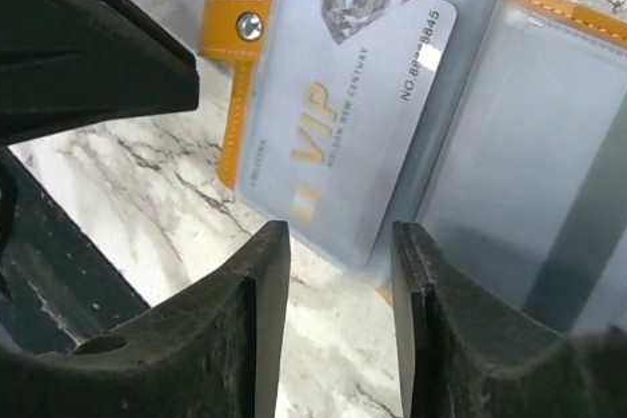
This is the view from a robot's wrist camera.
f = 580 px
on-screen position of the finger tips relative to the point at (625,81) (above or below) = Below
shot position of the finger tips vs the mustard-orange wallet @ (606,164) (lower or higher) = Lower
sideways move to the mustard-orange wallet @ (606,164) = Right by 6 cm
